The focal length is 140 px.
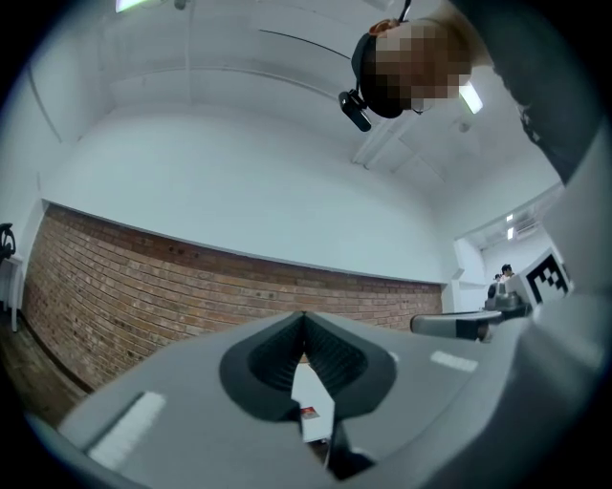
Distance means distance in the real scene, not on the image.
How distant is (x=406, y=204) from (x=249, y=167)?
1930 mm

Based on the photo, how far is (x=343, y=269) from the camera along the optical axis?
95.6cm

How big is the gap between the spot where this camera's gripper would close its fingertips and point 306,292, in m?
0.89

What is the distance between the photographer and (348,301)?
1.04 m

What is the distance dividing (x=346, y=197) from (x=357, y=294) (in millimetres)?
843

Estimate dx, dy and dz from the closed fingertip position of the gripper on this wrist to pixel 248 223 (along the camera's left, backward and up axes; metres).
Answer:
(0.337, -0.717, 0.189)

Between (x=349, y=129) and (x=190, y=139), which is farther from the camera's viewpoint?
(x=349, y=129)

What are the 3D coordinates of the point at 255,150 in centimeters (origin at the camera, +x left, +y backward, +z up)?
(39.2, -103.8, 79.6)

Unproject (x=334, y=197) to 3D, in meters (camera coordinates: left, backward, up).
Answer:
(-0.264, -1.157, 0.408)

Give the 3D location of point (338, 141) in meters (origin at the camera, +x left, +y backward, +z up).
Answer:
(-0.446, -1.516, 1.282)

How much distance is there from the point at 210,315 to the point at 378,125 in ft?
6.91

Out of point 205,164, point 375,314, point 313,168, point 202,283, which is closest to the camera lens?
point 202,283

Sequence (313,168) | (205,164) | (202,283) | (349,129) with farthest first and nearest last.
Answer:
(349,129) → (313,168) → (205,164) → (202,283)

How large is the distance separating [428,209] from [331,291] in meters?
2.38

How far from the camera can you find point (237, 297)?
795mm

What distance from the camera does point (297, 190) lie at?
1.04 metres

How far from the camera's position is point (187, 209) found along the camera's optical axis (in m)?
0.71

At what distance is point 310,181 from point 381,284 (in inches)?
43.60

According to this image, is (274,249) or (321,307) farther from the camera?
(321,307)

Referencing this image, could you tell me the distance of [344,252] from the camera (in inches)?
39.41

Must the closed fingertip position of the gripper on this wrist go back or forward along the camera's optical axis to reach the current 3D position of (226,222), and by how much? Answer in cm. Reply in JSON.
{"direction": "forward", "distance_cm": 67.0}

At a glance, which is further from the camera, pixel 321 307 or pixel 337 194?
pixel 337 194

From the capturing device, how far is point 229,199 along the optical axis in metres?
0.83

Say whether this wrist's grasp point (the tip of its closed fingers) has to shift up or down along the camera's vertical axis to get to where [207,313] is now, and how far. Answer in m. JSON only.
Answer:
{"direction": "down", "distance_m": 0.345}

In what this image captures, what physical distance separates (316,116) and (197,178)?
137.4 centimetres

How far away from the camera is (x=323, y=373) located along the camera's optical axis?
7.9 centimetres

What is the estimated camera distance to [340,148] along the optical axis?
150.2cm
